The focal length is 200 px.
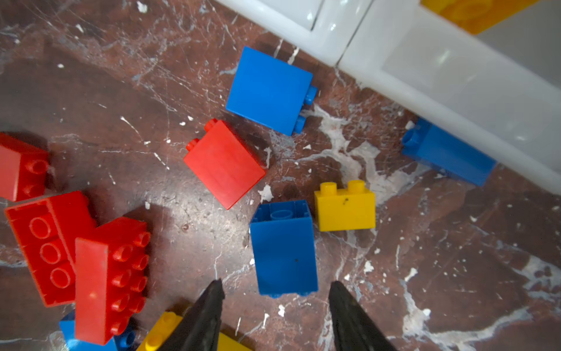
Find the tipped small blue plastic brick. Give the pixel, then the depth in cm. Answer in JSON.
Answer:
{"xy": [283, 246], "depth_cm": 10.1}

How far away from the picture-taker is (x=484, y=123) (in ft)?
0.267

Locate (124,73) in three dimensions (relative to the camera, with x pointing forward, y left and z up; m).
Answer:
(0.124, 0.093, 0.060)

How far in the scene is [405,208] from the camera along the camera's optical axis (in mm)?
124

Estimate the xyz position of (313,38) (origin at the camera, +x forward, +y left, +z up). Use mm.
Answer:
(82, -17, 54)

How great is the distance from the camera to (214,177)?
114 mm

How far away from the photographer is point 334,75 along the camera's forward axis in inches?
4.52

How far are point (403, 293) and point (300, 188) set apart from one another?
0.321 feet

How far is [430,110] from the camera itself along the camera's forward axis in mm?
85

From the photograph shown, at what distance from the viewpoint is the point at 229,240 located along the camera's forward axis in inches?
5.39

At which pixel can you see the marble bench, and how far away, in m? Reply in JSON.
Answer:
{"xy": [121, 91], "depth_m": 0.126}

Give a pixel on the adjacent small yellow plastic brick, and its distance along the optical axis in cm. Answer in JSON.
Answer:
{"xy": [344, 208], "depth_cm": 11.1}

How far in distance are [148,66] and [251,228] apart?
112 millimetres

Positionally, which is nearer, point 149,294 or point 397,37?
point 397,37

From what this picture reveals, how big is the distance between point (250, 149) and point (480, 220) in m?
0.148

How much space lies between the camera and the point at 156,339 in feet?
0.417

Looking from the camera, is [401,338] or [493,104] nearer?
[493,104]

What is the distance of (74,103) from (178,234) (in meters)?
0.105

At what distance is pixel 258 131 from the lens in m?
0.123

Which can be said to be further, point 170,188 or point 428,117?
point 170,188
